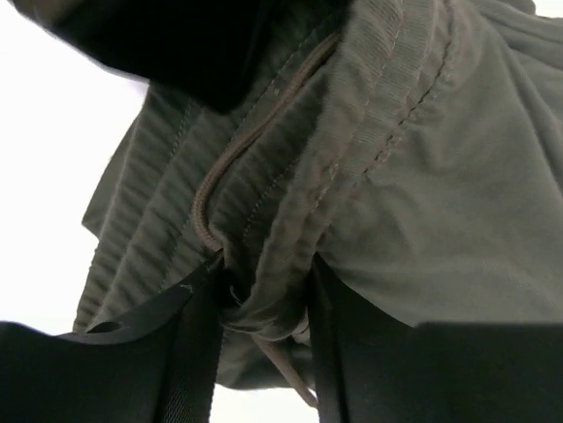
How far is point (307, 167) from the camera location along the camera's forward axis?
0.111m

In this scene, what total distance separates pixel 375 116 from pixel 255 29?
4.8 cm

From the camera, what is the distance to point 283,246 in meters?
0.118

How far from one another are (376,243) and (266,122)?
0.191 feet

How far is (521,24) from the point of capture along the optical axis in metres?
0.164

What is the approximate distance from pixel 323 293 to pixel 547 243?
0.104 m

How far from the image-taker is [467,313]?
0.147 m

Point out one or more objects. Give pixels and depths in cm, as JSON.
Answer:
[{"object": "thin drawstring", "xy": [217, 174], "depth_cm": 13.2}, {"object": "waistband", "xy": [265, 305], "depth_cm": 12.3}, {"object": "cloth", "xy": [447, 174], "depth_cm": 14.3}]

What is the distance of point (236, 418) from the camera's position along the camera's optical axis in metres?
0.213

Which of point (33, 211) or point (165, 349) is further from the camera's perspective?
point (33, 211)

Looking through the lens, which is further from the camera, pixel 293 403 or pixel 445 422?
pixel 293 403

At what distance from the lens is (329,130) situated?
109 mm

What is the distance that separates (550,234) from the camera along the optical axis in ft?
0.480

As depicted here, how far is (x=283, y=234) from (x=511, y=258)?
95 mm

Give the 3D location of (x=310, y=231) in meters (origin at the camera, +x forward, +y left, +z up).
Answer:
(0.121, -0.009, -0.006)

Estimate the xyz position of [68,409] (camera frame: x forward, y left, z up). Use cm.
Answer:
(4.6, 2.6, -2.4)

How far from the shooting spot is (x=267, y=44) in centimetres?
13.2

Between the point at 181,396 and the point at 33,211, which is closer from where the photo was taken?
the point at 181,396
